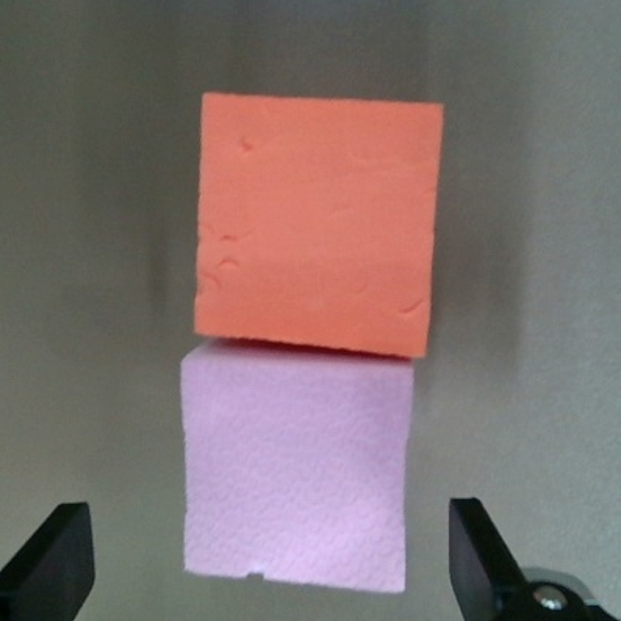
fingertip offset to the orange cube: right: 1.2 cm / up: 8.6 cm / back: 0.1 cm
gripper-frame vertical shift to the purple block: up: 2.3 cm
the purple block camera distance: 15.6 cm
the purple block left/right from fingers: right: 0.7 cm
